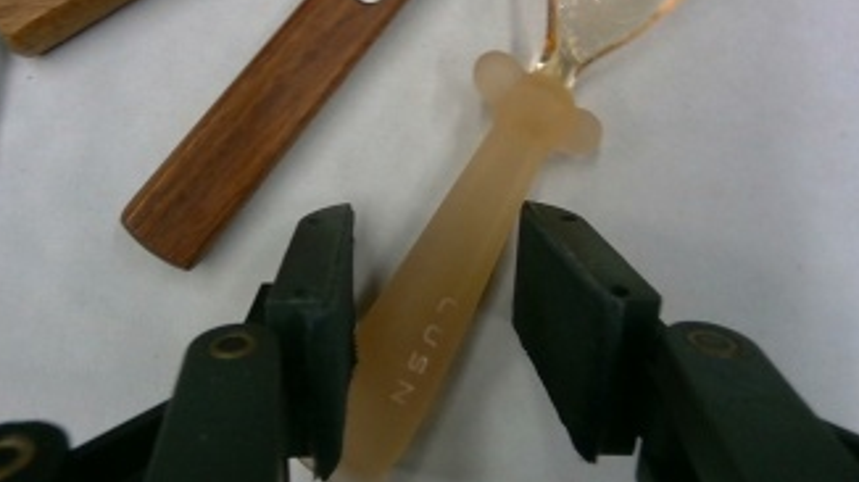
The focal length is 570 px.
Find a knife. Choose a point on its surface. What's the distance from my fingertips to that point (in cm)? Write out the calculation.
Where the fingertips would meet: pixel (438, 248), depth: about 11.4 cm
Knife: pixel (201, 185), depth: about 10.2 cm
Ahead = object depth - fingertip depth = 10.2 - 11.4 = -1.2 cm
Right of the fingertips: about -4.3 cm
Down from the fingertips: about -1.2 cm
Distance = sqrt(ahead^2 + right^2 + down^2) = sqrt((-1.2)^2 + (-4.3)^2 + (-1.2)^2) = 4.6 cm
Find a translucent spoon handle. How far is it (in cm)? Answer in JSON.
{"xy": [415, 322], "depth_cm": 8.9}
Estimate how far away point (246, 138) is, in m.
0.103
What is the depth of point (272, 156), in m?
0.105
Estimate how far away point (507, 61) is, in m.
0.112
